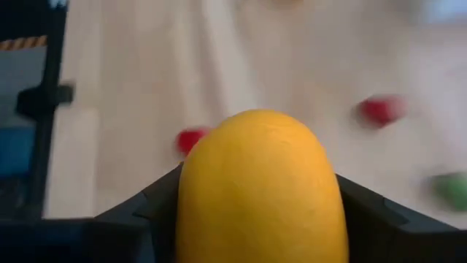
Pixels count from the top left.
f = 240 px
In camera coordinates, the lemon at pixel (260, 185) has a depth of 0.064m.
